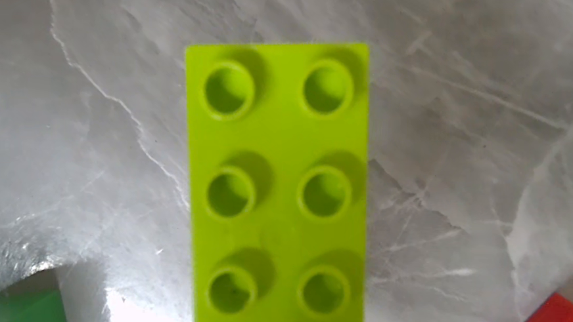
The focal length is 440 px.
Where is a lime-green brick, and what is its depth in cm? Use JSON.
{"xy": [275, 100], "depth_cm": 7.6}
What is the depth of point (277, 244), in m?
0.08
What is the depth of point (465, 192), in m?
0.17
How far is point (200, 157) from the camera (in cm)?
7.7
